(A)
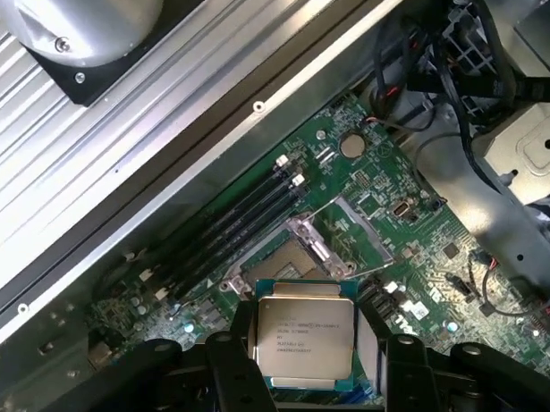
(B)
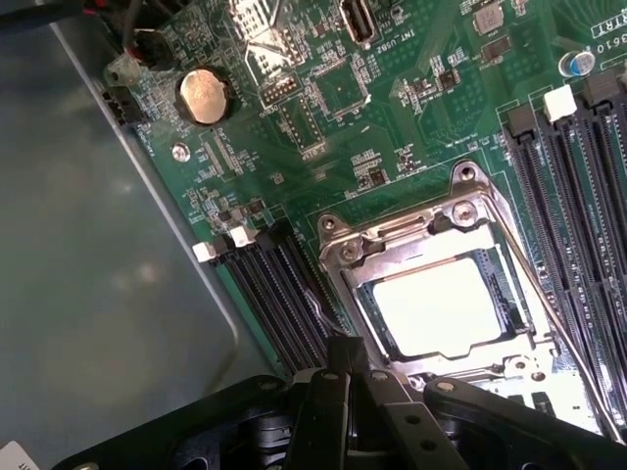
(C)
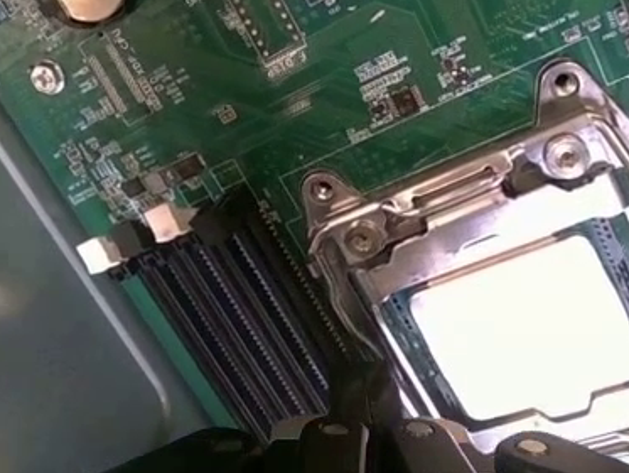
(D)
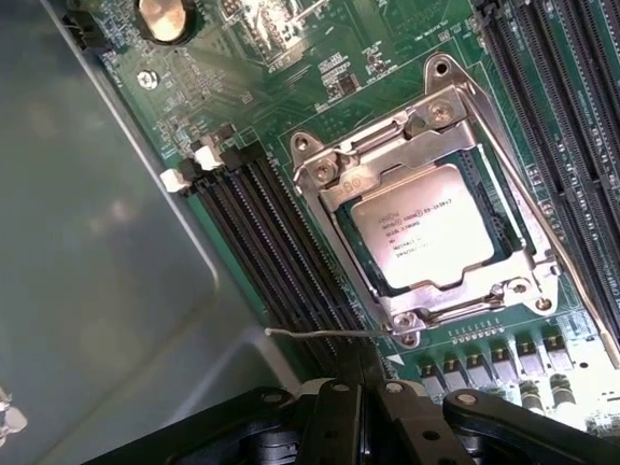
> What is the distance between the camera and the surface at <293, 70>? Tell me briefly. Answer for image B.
139 mm, roughly.
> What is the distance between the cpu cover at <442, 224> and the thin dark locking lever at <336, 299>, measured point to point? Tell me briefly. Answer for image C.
33 mm
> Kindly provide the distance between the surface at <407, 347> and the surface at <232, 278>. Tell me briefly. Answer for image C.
About 45 mm apart.
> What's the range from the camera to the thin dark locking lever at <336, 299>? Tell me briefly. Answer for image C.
Close to 160 mm.
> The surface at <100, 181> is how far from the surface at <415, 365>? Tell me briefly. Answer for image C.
89 mm or so.
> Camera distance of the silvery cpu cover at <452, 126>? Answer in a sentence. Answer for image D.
The depth is 137 mm.
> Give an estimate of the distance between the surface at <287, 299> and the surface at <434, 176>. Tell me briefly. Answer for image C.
Straight line: 48 mm.
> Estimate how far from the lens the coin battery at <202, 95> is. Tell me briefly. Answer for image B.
Somewhere near 146 mm.
